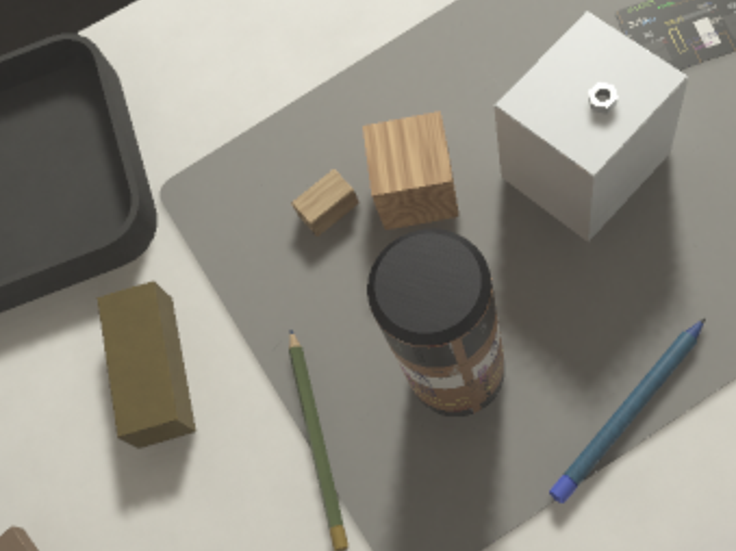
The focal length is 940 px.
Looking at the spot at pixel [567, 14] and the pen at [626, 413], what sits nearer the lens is the pen at [626, 413].
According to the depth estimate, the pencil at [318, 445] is 19.9 in from the camera.
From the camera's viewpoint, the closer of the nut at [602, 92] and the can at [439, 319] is the can.
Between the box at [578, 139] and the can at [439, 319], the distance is 5.5 in.
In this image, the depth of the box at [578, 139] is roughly 18.3 in.
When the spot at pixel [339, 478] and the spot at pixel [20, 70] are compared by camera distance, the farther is the spot at pixel [20, 70].
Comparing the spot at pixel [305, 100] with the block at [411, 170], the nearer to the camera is the block at [411, 170].
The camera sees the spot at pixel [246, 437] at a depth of 20.6 in.
